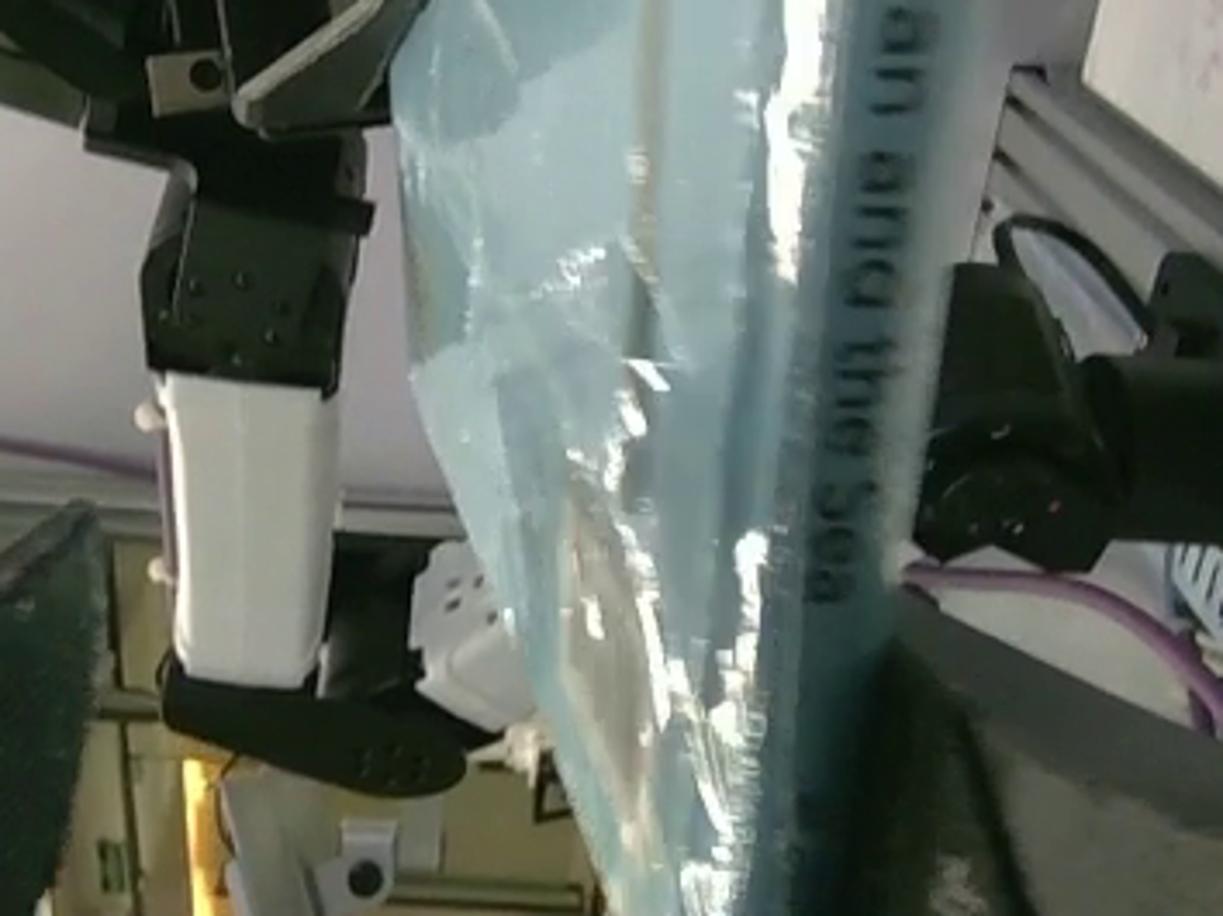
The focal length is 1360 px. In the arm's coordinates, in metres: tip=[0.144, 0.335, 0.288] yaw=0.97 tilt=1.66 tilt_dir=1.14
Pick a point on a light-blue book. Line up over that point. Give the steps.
Light-blue book: pixel (720, 371)
Going straight down, the gripper lands: right of the image
Offset right in the image ≈ -0.011 m
Offset up in the image ≈ -0.057 m
Image right, in the arm's axes = (cos(yaw), sin(yaw)) = (cos(0.97), sin(0.97)) = (0.565, 0.825)
Image up, in the arm's axes = (-sin(yaw), cos(yaw)) = (-0.825, 0.565)
Move = offset right · image right + offset up · image up = -0.011 · (0.565, 0.825) + (-0.057) · (-0.825, 0.565) = (0.041, -0.041) m
Goal = tip + move = (0.144, 0.335) + (0.041, -0.041) = (0.185, 0.294) m
Length of the move = √(0.041² + (-0.041)²) = 0.058 m
Lined up before the move (within 0.02 m)? 0.058 ≥ 0.02, so no
